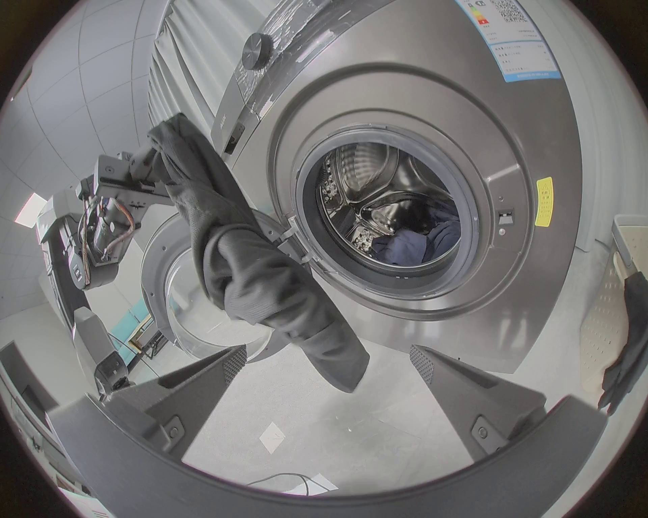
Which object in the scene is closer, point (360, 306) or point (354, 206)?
point (360, 306)

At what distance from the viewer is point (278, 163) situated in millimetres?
303

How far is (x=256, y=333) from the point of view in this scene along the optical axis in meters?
0.45

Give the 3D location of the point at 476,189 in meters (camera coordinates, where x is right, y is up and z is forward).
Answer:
(0.168, 0.076, 0.148)

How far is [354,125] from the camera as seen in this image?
183 mm

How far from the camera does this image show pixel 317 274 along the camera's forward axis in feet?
1.59

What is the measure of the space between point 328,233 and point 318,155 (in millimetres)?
211

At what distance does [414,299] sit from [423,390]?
0.32m

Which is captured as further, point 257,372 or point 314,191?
point 257,372

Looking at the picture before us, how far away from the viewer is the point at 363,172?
0.52m

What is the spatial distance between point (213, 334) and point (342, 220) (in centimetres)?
51.4

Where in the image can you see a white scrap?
(316,484)

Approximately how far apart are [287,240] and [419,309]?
0.32 m

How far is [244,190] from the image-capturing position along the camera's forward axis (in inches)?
16.38

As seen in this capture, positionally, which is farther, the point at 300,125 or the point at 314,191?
the point at 314,191

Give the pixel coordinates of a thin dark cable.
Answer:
(290, 474)

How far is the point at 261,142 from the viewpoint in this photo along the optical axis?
0.901 feet

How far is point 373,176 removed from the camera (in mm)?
506

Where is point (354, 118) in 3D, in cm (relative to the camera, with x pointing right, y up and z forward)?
(3.7, 17.0, 17.8)
